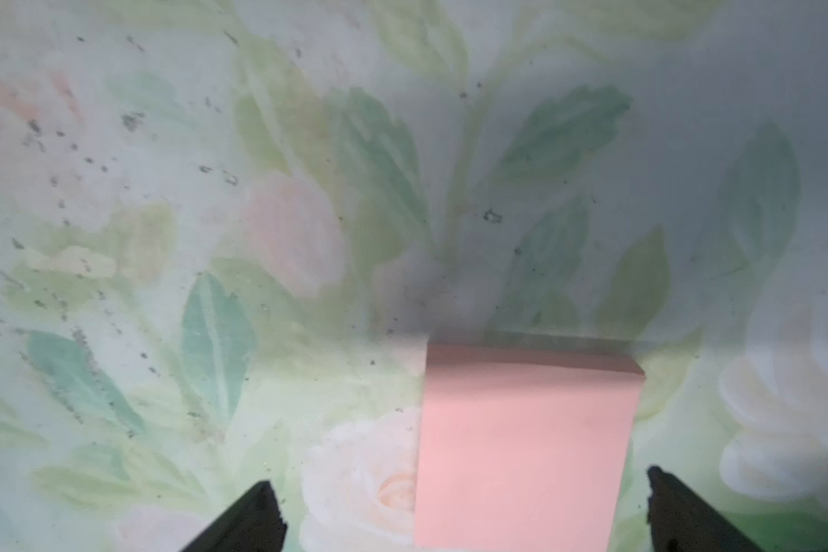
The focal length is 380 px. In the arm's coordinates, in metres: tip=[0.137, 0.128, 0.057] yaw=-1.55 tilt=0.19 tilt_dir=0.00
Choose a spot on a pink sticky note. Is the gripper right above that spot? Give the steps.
Pink sticky note: pixel (525, 426)
Going straight down, the gripper lands at: (456, 396)
Error right in the image ≈ 0.025 m
Error up in the image ≈ -0.012 m
Image right, in the arm's axes = (cos(yaw), sin(yaw)) = (cos(-1.55), sin(-1.55)) = (0.021, -1.000)
Image up, in the arm's axes = (-sin(yaw), cos(yaw)) = (1.000, 0.021)
Move = error right × image right + error up × image up = 0.025 × (0.021, -1.000) + (-0.012) × (1.000, 0.021) = (-0.011, -0.025) m
Goal = tip + move = (0.137, 0.128) + (-0.011, -0.025) = (0.126, 0.103) m
Length of the move = √((-0.011)² + (-0.025)²) = 0.027 m
Lined up (within 0.02 m)? 0.027 ≥ 0.02, so no
